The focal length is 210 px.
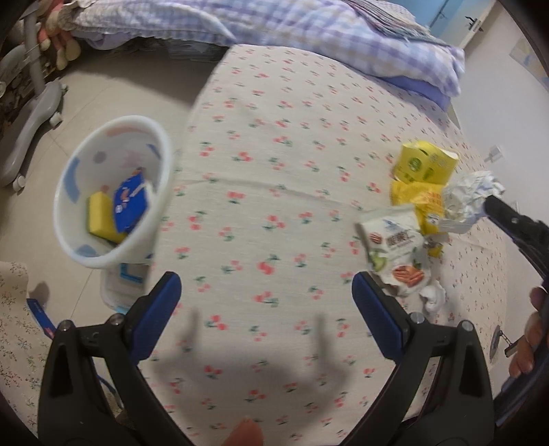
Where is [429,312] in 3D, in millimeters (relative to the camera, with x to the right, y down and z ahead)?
(190, 112, 173)

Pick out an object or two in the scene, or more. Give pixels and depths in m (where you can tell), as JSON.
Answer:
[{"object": "bed", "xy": [274, 154], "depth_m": 0.211}, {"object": "bin", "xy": [69, 219]}]

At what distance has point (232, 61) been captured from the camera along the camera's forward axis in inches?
10.79

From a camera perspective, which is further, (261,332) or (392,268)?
(392,268)

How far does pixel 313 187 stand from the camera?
20.6 cm

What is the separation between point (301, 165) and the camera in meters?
0.211

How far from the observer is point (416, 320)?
6.2 cm

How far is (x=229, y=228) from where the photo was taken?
0.182m

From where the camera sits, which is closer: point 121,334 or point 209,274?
point 121,334

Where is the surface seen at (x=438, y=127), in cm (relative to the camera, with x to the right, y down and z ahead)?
(36.9, -19.1, 31.1)

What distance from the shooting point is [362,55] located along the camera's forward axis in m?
0.277

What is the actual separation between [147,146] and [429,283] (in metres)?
0.415

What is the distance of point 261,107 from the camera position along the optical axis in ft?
0.768

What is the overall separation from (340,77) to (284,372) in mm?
414

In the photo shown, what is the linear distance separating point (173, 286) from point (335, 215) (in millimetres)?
159

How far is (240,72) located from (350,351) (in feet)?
1.241

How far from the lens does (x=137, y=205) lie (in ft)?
0.800
